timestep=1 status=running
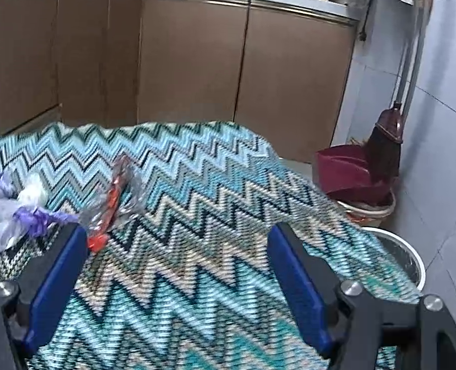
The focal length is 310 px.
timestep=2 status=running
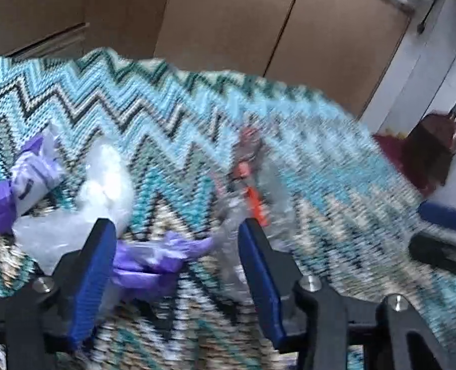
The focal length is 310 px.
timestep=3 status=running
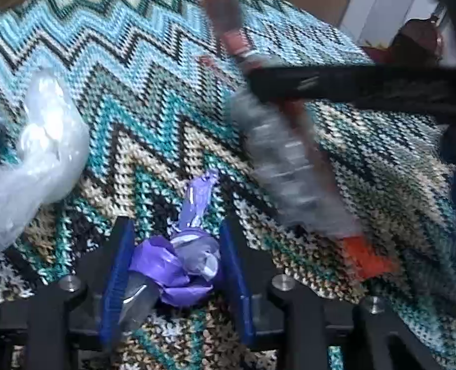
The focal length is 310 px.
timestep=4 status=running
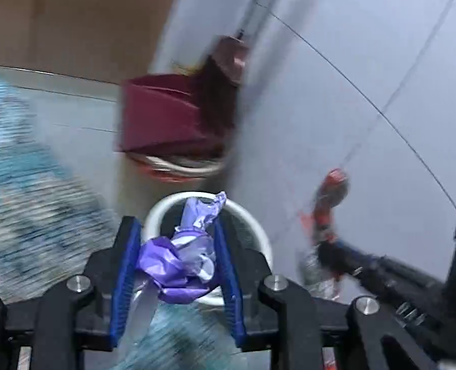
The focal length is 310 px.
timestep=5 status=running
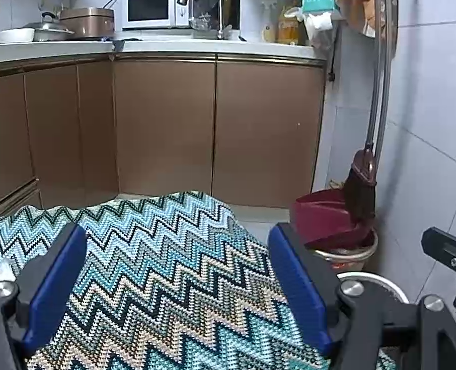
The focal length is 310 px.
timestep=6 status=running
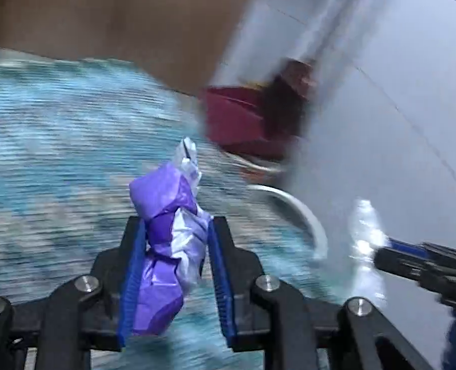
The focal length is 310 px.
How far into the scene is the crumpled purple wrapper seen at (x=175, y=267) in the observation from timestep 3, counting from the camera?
10.4 cm
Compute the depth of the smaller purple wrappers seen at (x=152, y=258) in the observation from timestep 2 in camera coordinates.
13.9 cm
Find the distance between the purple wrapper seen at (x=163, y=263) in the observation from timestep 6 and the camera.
10.9 cm
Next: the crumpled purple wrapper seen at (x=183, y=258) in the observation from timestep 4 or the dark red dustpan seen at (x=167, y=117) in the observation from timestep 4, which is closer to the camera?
the crumpled purple wrapper
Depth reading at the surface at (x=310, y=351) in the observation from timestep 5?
31.8 cm
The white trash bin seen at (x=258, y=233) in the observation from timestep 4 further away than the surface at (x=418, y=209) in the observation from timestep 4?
yes
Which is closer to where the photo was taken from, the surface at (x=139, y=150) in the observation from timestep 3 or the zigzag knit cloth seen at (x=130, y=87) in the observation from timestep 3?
the surface at (x=139, y=150) in the observation from timestep 3
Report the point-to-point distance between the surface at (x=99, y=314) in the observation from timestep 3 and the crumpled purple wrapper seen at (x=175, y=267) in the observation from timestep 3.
4.0 cm
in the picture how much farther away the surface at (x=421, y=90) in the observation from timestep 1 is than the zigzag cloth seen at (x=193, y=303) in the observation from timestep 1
54.8 cm
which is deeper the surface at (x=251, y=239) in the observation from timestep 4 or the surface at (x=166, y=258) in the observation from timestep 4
the surface at (x=251, y=239) in the observation from timestep 4
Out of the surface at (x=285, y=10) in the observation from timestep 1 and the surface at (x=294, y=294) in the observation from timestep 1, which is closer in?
the surface at (x=294, y=294) in the observation from timestep 1
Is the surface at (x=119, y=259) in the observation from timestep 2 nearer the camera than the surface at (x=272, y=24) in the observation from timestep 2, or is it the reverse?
the surface at (x=119, y=259) in the observation from timestep 2
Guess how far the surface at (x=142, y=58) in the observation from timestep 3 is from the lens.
22.4 cm
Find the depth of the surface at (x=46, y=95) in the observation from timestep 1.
66.5 cm
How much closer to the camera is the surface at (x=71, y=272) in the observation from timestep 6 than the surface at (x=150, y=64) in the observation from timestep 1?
104.0 cm
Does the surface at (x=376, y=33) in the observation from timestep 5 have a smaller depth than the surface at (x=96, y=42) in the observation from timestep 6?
yes
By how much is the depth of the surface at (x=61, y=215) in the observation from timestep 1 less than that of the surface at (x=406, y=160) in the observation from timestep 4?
11.0 cm
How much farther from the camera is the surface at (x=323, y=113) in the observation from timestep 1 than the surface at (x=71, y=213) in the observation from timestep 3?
115.4 cm
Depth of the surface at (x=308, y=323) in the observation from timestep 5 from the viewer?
8.2 cm
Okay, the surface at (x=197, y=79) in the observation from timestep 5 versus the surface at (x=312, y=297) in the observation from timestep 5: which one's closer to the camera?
the surface at (x=312, y=297) in the observation from timestep 5
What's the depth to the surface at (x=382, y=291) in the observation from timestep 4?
18.5 cm
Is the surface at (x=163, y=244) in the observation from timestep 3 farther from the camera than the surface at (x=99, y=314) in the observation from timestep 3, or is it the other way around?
the surface at (x=163, y=244) in the observation from timestep 3
